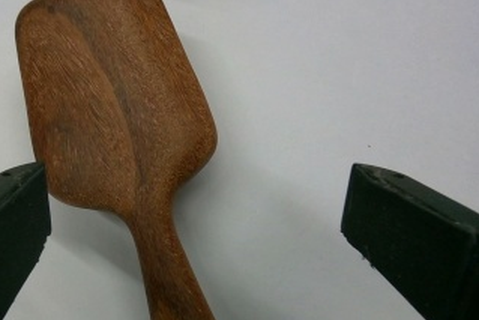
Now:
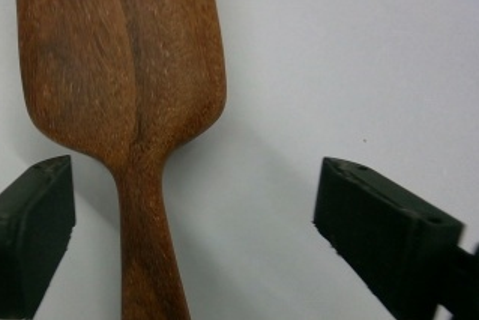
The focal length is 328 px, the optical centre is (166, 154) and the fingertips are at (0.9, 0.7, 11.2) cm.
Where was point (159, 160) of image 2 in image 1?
[166, 198]
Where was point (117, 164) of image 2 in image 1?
[127, 210]
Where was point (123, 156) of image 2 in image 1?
[131, 201]
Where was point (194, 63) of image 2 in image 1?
[179, 109]
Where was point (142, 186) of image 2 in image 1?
[154, 225]
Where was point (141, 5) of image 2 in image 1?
[124, 74]
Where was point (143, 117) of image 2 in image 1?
[142, 163]
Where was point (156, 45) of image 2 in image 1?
[142, 101]
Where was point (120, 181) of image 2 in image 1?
[133, 225]
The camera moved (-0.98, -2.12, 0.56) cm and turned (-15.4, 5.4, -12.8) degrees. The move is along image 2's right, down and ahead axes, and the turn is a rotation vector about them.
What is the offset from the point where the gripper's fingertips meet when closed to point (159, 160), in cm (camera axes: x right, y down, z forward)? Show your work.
Match in image 1: (166, 198)
Lens distortion: small
Corrected for the turn = (166, 198) rotated by (15.4, -5.4, 12.8) degrees = (135, 105)
Parallax in y = 105 − 160 = -55 px
Pixels from centre = 105 − 154 = -49 px
Depth = (focal length × move down − pixels from centre × move ahead) ÷ parallax = (328 × (-2.12) − (-49) × 0.56) ÷ (-55) = (-695.36 − (-27.44)) ÷ (-55) = -667.92 ÷ (-55) = 12.1 cm
Right of the camera = (x − centre x) × depth ÷ focal length = (159 − 166) × 12.1 ÷ 328 = -0.3 cm
Down from the camera = (y − centre y) × depth ÷ focal length = (160 − 154) × 12.1 ÷ 328 = 0.2 cm
From the fingertips = (right, down, depth) − fingertips = (-0.3, 0.2, 12.1) − (0.9, 0.7, 11.2) = (-1.2, -0.5, 0.9) cm
Is that point where the fingertips would close? maybe
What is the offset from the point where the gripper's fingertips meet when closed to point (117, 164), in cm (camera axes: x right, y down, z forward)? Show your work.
Match in image 1: (127, 210)
Lens distortion: small
Corrected for the turn = (127, 210) rotated by (15.4, -5.4, 12.8) degrees = (94, 108)
Parallax in y = 108 − 164 = -56 px
Pixels from centre = 108 − 154 = -46 px
Depth = (focal length × move down − pixels from centre × move ahead) ÷ parallax = (328 × (-2.12) − (-46) × 0.56) ÷ (-56) = (-695.36 − (-25.76)) ÷ (-56) = -669.6 ÷ (-56) = 12.0 cm
Right of the camera = (x − centre x) × depth ÷ focal length = (117 − 166) × 12.0 ÷ 328 = -1.8 cm
Down from the camera = (y − centre y) × depth ÷ focal length = (164 − 154) × 12.0 ÷ 328 = 0.4 cm
From the fingertips = (right, down, depth) − fingertips = (-1.8, 0.4, 12.0) − (0.9, 0.7, 11.2) = (-2.7, -0.3, 0.8) cm
Is that point where the fingertips would close? maybe
